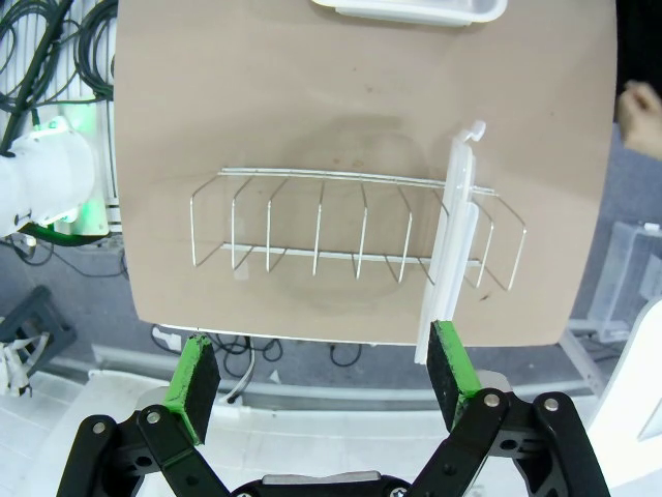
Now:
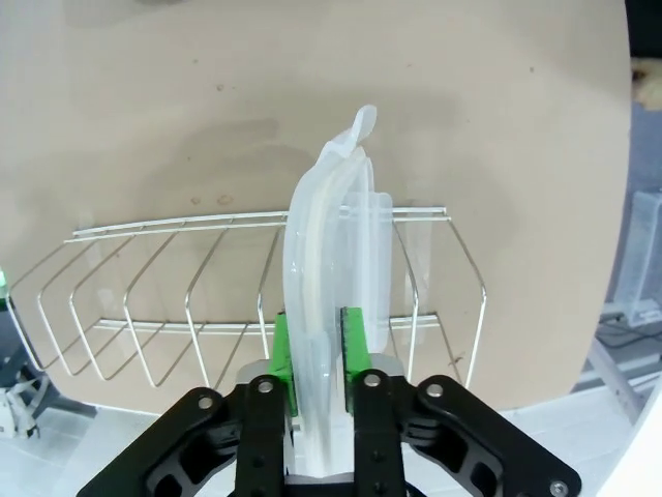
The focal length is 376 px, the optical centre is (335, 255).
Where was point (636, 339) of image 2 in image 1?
[611, 356]
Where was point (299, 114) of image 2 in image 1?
[416, 118]
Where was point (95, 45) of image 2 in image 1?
[269, 34]
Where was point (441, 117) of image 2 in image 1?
[497, 134]
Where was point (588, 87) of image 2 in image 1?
[583, 128]
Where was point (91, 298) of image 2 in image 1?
[219, 225]
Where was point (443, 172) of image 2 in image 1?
[494, 167]
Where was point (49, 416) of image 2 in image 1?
[39, 379]
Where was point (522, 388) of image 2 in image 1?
[527, 322]
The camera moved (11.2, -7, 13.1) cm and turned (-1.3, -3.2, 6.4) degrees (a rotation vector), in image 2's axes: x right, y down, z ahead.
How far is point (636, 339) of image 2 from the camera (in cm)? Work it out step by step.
Match in image 1: (611, 356)
Lens distortion: too large to triangulate
Depth by eye ≈ 135.8 cm
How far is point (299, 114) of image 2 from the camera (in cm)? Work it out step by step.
Match in image 1: (416, 118)
Lens distortion: too large to triangulate
Depth by eye ≈ 23.2 cm
